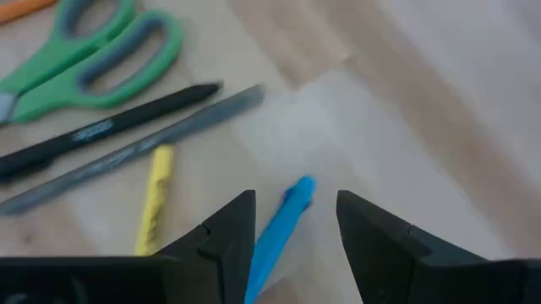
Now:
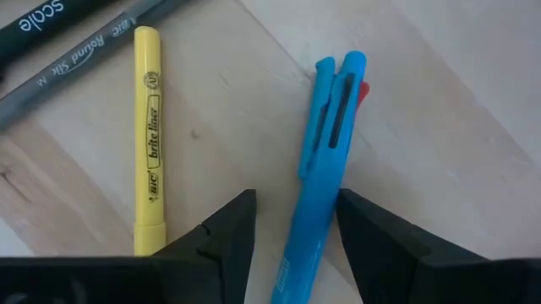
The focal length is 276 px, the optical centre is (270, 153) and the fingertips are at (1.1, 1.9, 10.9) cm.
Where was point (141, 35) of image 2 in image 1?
[162, 151]
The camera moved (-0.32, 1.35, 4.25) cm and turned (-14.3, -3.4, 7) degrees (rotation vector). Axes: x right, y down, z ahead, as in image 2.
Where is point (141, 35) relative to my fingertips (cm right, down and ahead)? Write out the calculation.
In image 1: (162, 151)
Lens distortion: small
With the camera's turn undone = (162, 151) rotated by (14.3, 3.4, -7) degrees = (174, 94)
Parallax in y = 94 - 35 = 59 px
Pixels from centre = 94 - 153 = -59 px
Depth = (focal length * move down - pixels from centre * move ahead) / parallax = (276 * 1.35 - (-59) * 4.25) / 59 = (372.6 - (-250.75)) / 59 = 623.35 / 59 = 10.6 cm
Right of the camera = (x - centre x) * depth / focal length = (141 - 270) * 10.6 / 276 = -5.0 cm
Down from the camera = (y - centre y) * depth / focal length = (35 - 153) * 10.6 / 276 = -4.5 cm
From the fingertips = (right, down, depth) - fingertips = (-5.0, -4.5, 10.6) - (1.1, 1.9, 10.9) = (-6.1, -6.4, -0.3) cm
Would closing now pinch that exact spot? no
